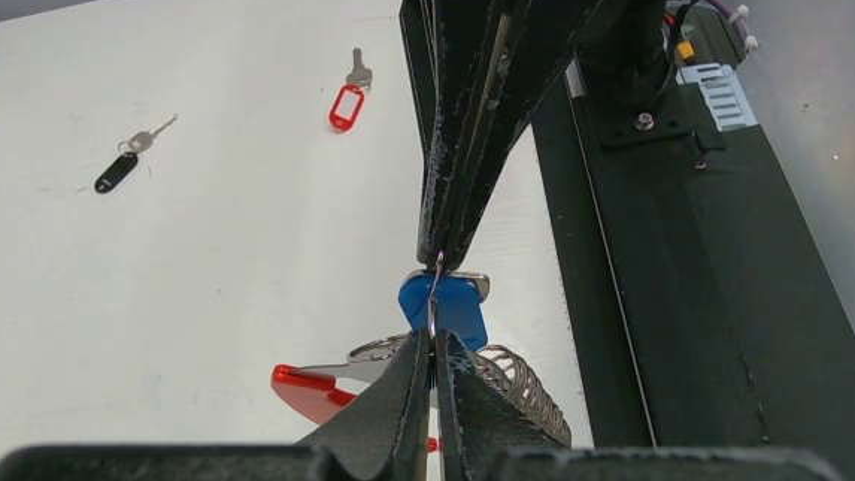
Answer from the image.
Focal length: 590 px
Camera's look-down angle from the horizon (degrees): 56
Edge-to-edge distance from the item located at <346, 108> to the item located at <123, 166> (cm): 16.0
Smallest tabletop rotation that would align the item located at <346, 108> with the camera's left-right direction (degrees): 81
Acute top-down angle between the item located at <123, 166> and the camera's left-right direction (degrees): 59
